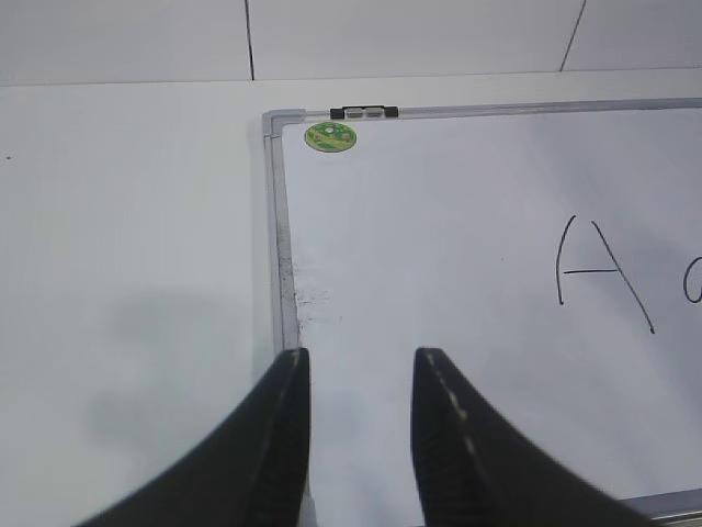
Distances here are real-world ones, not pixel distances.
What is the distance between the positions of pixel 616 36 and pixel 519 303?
436 millimetres

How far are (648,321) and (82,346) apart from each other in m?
0.418

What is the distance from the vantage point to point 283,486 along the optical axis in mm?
85

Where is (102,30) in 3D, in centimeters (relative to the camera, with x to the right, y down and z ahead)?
(-26.8, -23.1, 58.7)

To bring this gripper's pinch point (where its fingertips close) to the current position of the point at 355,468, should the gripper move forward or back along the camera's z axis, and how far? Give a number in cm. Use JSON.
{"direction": "forward", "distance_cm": 20.8}

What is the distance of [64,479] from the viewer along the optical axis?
31.8 centimetres

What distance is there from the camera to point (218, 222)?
474 millimetres

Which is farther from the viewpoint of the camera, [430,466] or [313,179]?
[313,179]

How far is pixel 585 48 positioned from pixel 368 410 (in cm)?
55.3

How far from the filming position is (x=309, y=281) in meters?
0.429

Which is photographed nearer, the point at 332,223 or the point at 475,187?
the point at 332,223

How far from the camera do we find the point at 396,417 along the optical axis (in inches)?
13.87

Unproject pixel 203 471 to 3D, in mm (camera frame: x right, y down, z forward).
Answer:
(-20, 30, 72)

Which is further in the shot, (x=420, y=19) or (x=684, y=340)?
(x=420, y=19)

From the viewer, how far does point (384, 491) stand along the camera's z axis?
0.319 meters

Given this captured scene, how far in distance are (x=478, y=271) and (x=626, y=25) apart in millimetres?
428

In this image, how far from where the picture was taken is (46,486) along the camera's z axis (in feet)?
1.033

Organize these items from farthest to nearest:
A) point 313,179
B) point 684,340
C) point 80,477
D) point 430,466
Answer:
1. point 313,179
2. point 684,340
3. point 80,477
4. point 430,466

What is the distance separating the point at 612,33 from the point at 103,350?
2.167ft

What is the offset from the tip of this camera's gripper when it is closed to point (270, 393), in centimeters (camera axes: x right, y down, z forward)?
(-1.7, -0.9, -2.6)

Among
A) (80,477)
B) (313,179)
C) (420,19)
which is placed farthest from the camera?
(420,19)

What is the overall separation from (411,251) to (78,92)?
42.6 cm

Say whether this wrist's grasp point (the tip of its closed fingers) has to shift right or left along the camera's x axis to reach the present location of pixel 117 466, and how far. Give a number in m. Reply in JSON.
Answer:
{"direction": "left", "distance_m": 0.142}

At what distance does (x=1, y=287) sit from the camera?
41.5 cm

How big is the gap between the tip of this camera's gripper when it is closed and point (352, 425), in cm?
24.1

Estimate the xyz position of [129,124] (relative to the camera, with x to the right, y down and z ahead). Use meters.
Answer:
(-0.233, -0.127, 0.572)

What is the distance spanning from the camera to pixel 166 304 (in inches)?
16.13
